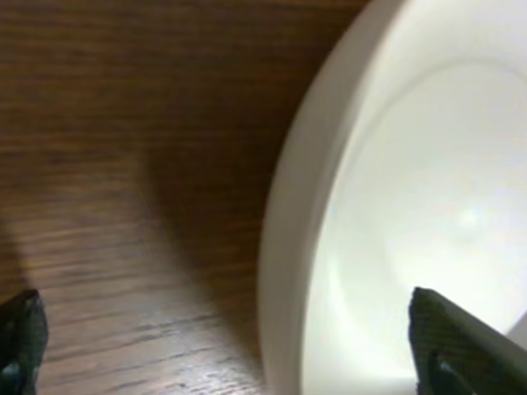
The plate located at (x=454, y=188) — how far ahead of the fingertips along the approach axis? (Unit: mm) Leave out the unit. 61
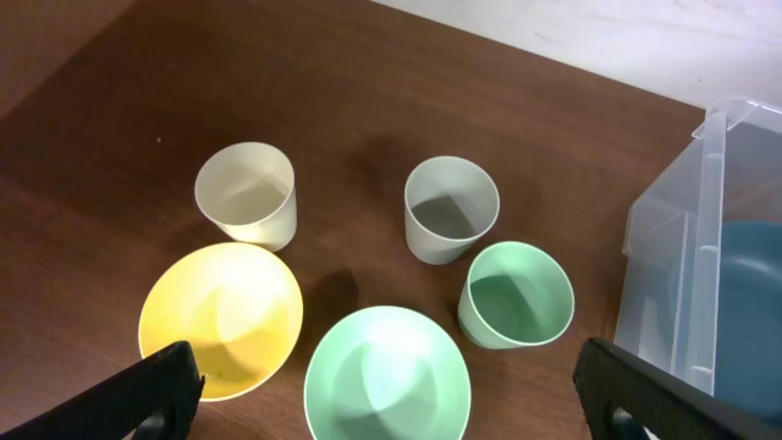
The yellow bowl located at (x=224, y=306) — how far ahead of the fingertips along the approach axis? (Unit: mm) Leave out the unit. 208
